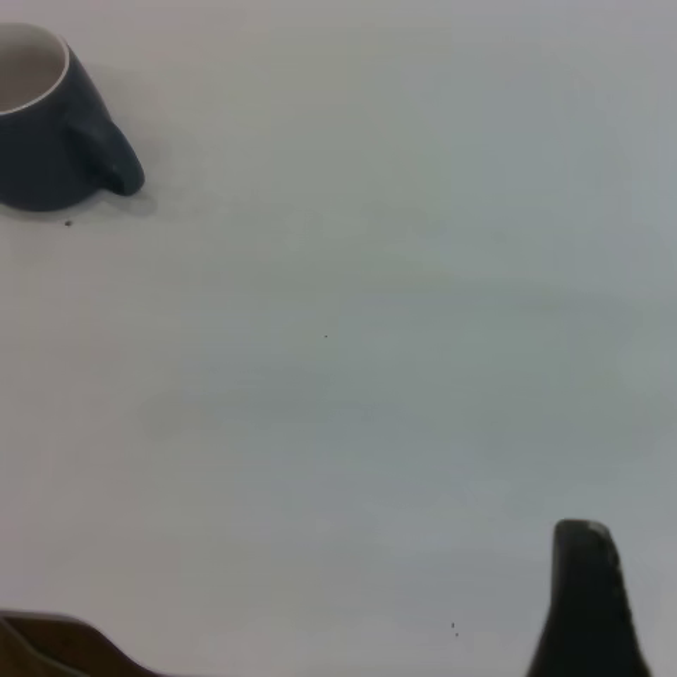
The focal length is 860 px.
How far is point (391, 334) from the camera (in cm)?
52.0
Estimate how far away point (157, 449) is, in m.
0.48
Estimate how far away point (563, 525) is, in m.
0.47
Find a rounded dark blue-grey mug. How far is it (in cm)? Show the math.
Pixel: (64, 151)
Opposite edges: (71, 50), (71, 205)
Size in the image = 205 - 50 = 155 px
True size ~ 9.6 cm
Depth = focal length * true size / size in the image = 860 * 9.6 / 155 = 53.3 cm
